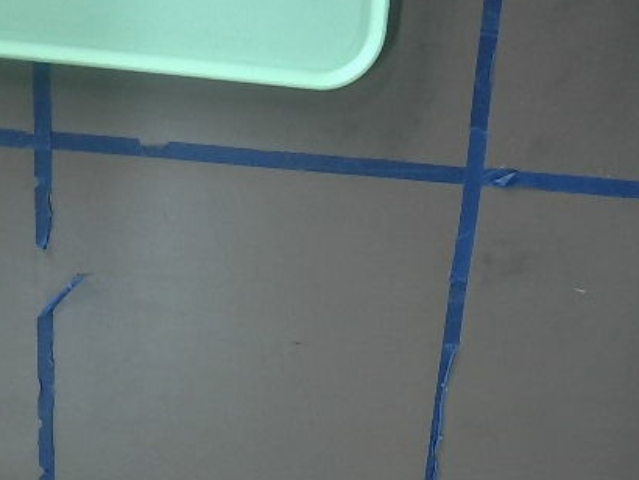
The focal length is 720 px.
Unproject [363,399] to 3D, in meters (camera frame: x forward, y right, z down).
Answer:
(0.443, 0.027, 0.099)

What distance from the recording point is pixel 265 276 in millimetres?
429

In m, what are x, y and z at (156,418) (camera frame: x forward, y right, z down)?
(0.454, -0.101, 0.112)

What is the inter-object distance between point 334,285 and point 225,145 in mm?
102

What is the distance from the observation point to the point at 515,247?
417mm

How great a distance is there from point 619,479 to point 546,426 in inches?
2.43

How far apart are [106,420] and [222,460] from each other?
76 mm

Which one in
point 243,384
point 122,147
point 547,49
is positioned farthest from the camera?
point 243,384

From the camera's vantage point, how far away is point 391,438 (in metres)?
0.45

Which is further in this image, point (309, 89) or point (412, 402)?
point (412, 402)

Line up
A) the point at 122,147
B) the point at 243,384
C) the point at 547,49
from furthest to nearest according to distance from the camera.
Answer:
the point at 243,384
the point at 122,147
the point at 547,49

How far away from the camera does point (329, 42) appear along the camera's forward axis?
1.299ft

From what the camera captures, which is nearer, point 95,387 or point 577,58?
point 577,58

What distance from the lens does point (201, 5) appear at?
39.6cm

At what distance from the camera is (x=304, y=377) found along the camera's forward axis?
0.44 meters

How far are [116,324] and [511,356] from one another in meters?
0.24

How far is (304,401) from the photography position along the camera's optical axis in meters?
0.45

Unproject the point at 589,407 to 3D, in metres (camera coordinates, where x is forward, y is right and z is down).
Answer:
(0.436, 0.168, 0.104)

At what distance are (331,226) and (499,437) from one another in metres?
0.17

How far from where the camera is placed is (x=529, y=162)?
406mm

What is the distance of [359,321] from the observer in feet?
1.42

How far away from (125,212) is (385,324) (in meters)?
0.17
